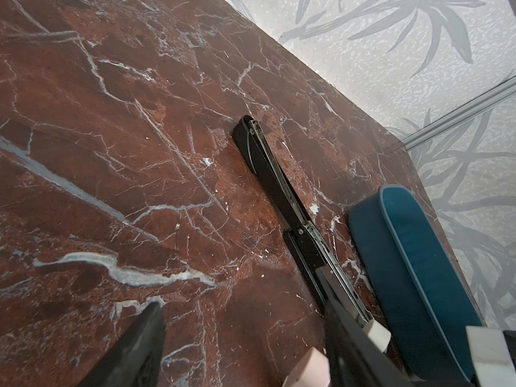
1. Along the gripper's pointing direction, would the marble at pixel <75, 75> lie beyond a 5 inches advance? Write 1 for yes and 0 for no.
1
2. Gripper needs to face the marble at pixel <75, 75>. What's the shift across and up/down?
left: 5.8 inches, then up: 2.3 inches
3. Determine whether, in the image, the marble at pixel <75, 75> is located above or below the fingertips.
above
